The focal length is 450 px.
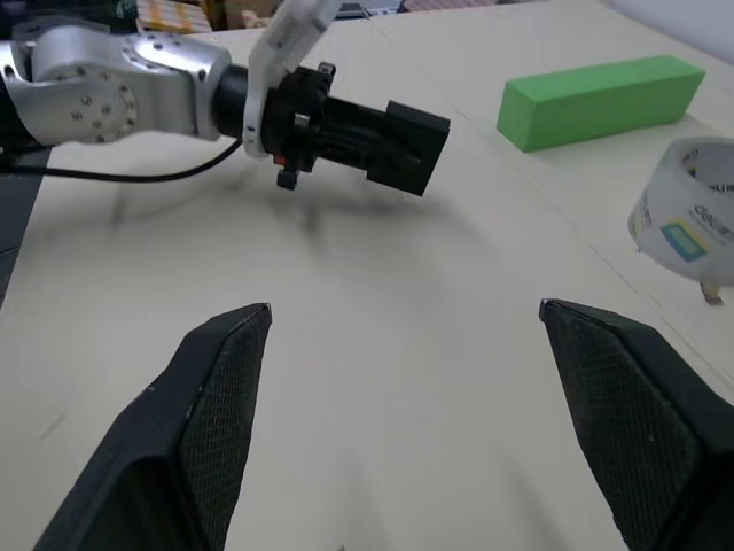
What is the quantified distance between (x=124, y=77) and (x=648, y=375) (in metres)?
0.305

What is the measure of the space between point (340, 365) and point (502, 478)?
0.096 meters

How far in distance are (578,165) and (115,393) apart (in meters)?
0.384

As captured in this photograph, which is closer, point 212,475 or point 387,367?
point 212,475

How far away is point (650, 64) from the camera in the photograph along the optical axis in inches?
16.52

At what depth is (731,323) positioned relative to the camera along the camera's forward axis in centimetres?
27.1

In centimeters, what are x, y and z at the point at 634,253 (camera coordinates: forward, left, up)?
(31.4, -19.1, 1.5)

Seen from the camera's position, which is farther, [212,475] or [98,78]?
[98,78]

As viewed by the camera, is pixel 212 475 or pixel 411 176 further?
pixel 411 176

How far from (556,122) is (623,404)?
379mm

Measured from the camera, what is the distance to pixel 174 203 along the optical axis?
0.334 metres

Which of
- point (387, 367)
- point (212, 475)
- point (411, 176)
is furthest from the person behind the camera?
point (411, 176)

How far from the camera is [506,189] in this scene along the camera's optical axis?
1.187ft

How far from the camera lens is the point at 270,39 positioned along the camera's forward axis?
24.9 cm

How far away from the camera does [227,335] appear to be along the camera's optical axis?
7.9 centimetres

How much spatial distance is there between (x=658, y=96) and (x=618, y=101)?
0.048 m

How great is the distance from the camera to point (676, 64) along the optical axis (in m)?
0.421

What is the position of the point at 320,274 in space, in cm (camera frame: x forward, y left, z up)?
(28.9, 2.6, 0.0)

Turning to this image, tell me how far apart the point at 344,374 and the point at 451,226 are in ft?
0.470

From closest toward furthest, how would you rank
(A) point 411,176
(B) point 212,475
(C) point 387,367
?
1. (B) point 212,475
2. (C) point 387,367
3. (A) point 411,176

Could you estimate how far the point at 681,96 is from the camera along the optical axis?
0.424m

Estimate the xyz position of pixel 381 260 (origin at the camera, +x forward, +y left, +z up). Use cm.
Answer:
(30.0, -1.3, 1.0)

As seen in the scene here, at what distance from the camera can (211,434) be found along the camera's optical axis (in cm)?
6.8
